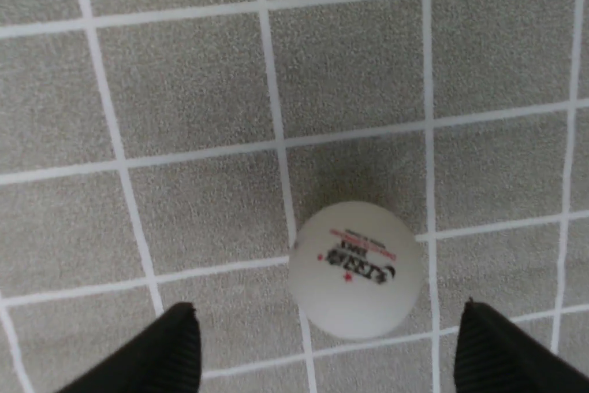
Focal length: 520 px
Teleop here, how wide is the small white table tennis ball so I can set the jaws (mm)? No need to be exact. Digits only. 38
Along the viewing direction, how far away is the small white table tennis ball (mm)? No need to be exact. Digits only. 144
